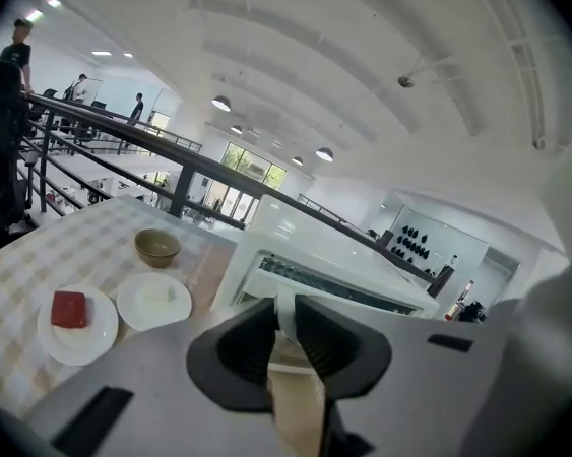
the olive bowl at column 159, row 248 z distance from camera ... 34 cm
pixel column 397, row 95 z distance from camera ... 192 cm
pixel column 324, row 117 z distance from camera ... 384 cm
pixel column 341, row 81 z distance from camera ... 231 cm
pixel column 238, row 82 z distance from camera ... 337 cm
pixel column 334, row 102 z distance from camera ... 305 cm
